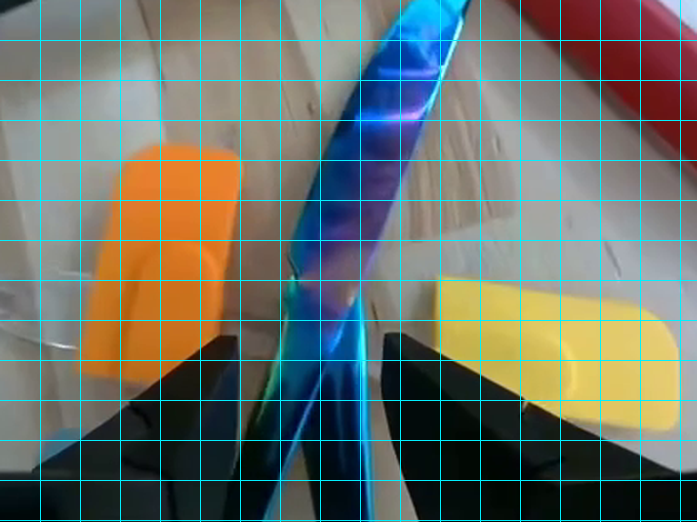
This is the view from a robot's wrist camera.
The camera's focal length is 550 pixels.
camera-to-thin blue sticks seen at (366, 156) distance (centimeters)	13
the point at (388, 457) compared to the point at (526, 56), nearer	point at (388, 457)
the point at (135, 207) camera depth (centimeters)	13
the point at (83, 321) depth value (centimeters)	13
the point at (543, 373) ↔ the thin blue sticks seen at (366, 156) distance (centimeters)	7
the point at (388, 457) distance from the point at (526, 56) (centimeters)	11
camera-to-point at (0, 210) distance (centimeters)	13
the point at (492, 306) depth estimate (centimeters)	14
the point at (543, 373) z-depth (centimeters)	13
